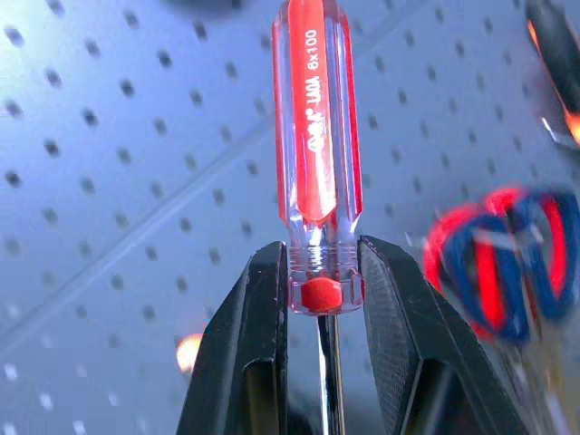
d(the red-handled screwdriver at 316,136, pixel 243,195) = 5 in
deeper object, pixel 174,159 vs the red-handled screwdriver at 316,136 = Pixel 174,159
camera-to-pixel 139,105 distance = 8 in
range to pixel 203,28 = 8 in
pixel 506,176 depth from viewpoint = 10 in
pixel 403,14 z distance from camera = 9 in
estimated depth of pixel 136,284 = 8 in
